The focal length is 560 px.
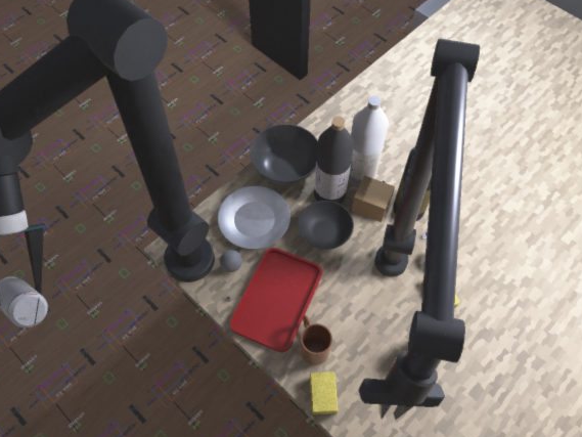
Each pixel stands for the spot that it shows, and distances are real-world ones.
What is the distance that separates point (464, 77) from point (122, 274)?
1.642 metres

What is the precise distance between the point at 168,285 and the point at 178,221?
1017 mm

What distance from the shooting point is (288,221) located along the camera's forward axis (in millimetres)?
1496

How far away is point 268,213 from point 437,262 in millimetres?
747

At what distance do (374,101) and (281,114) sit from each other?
51.85 inches

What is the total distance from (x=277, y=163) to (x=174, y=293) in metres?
0.816

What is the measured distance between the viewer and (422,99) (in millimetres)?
1736

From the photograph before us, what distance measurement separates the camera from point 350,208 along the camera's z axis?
1.540 m

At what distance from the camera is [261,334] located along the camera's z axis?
1359 millimetres

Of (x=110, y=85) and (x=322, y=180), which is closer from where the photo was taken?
(x=110, y=85)

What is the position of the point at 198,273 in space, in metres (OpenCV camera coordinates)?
(-0.230, 0.138, 1.404)

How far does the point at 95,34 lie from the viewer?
2.542 feet

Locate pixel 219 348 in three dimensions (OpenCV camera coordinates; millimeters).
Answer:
(-261, 474, 2051)

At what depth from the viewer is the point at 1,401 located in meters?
1.956

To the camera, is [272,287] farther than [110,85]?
Yes

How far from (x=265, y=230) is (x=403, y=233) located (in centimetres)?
38.9

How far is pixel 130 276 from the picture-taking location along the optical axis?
7.189 ft

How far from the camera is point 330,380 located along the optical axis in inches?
49.98

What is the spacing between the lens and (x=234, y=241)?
146.9 centimetres

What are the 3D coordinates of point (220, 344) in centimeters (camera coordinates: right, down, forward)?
(-25.8, 46.1, 205.9)
